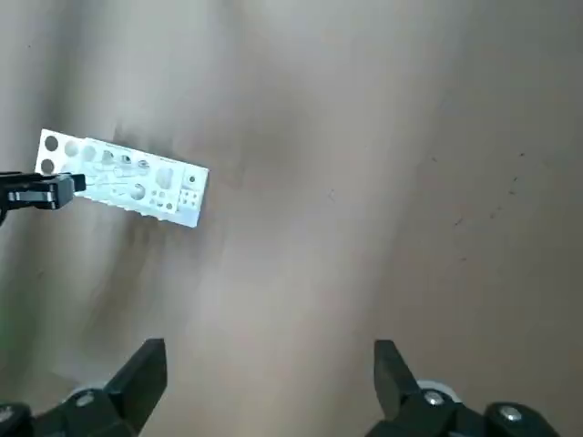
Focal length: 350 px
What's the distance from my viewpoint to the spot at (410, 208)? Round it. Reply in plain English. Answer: The camera is separated from the spot at (410, 208) by 53 centimeters.
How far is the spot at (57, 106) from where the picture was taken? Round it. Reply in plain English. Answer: The spot at (57, 106) has a depth from the camera of 59 centimeters.
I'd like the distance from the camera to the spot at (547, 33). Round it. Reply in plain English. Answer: The range from the camera to the spot at (547, 33) is 49 centimeters.
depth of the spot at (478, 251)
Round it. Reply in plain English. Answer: Measured from the camera, the spot at (478, 251) is 52 centimeters away.
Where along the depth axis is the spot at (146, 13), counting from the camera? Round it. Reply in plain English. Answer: The distance between the lens and the spot at (146, 13) is 56 centimeters.
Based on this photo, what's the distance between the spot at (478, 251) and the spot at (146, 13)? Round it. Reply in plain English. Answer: Measured point to point, the spot at (478, 251) and the spot at (146, 13) are 64 centimeters apart.
